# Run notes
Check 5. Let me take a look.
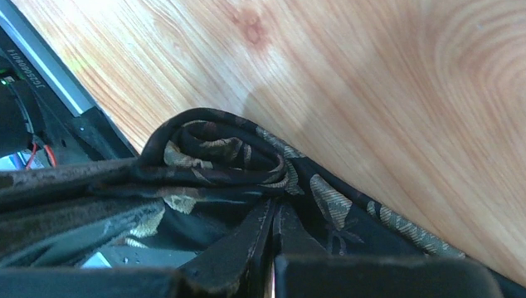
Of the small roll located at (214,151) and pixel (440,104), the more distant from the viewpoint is the small roll located at (214,151).
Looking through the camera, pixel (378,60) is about 109 mm away.
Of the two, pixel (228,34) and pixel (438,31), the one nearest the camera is pixel (438,31).
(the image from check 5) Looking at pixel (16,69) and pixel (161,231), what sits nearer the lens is pixel (161,231).
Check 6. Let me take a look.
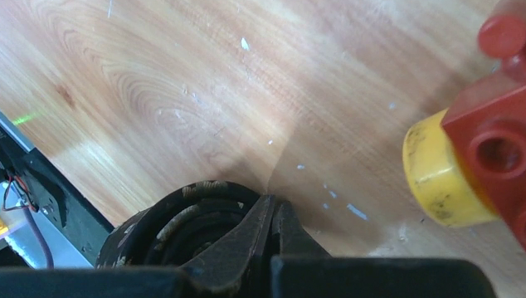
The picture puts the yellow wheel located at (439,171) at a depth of 70 mm.
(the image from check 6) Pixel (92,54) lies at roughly 187 mm from the camera.
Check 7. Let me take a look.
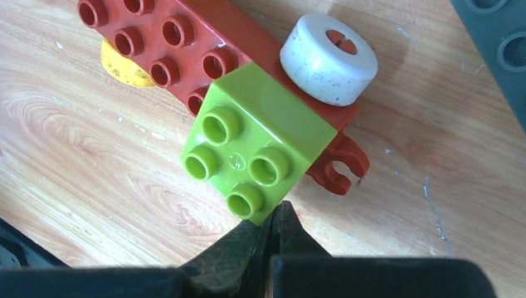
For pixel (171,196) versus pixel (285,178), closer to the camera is pixel (285,178).
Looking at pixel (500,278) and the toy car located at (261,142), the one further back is pixel (500,278).
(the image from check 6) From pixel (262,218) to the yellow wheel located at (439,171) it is 63 mm.
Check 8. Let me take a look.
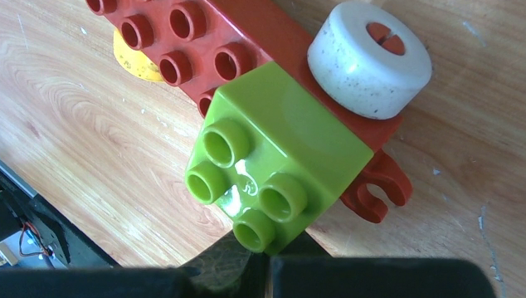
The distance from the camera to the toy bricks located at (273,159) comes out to 69 mm.
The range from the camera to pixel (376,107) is 75 mm.
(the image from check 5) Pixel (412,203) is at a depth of 121 mm.
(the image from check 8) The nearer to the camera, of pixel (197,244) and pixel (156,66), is pixel (156,66).
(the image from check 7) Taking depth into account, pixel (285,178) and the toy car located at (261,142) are 11 mm apart.
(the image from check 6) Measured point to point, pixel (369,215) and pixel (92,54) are 156 mm apart.
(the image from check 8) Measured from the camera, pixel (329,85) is 77 mm away.
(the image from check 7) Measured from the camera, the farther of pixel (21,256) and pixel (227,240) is pixel (21,256).
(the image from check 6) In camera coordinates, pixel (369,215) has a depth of 123 mm.
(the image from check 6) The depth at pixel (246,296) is 63 mm.
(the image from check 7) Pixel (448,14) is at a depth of 95 mm.
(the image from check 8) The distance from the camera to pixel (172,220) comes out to 225 mm.
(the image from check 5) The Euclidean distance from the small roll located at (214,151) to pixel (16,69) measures 190 mm.
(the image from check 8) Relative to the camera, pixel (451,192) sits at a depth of 100 mm.
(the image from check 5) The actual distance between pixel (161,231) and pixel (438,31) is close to 112 mm.
